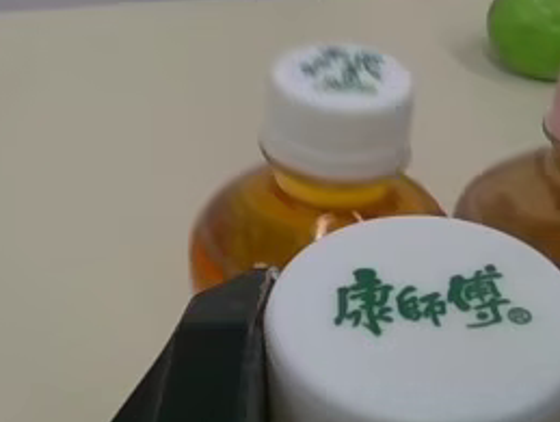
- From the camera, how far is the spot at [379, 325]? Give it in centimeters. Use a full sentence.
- The spot at [379, 325] lies at roughly 8.0 centimeters from the camera.
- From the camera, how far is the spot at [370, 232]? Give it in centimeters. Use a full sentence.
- The spot at [370, 232] lies at roughly 9.3 centimeters from the camera.
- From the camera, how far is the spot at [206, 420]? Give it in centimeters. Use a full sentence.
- The spot at [206, 420] lies at roughly 6.7 centimeters from the camera.
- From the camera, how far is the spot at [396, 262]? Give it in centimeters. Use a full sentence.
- The spot at [396, 262] lies at roughly 8.8 centimeters from the camera.
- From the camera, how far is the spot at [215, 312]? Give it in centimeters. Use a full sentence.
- The spot at [215, 312] lies at roughly 8.2 centimeters from the camera.
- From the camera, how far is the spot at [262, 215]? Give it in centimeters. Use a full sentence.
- The spot at [262, 215] lies at roughly 17.6 centimeters from the camera.
